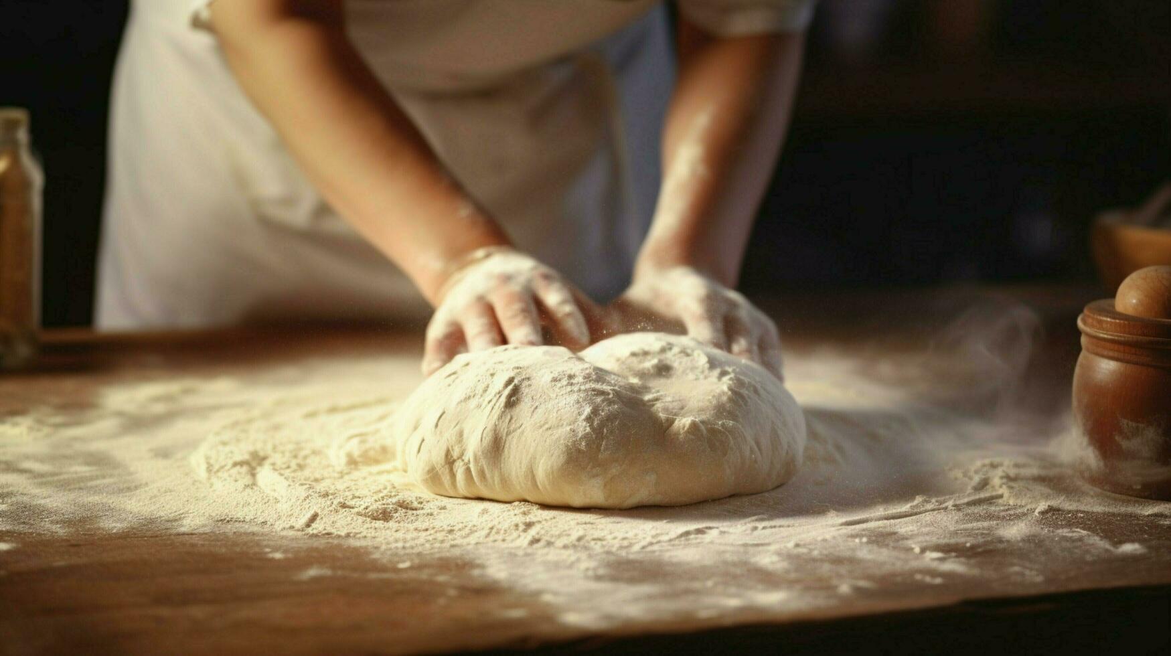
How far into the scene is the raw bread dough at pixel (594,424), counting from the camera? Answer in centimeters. ~97.0 centimeters
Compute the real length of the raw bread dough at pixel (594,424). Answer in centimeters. ~28.0 centimeters
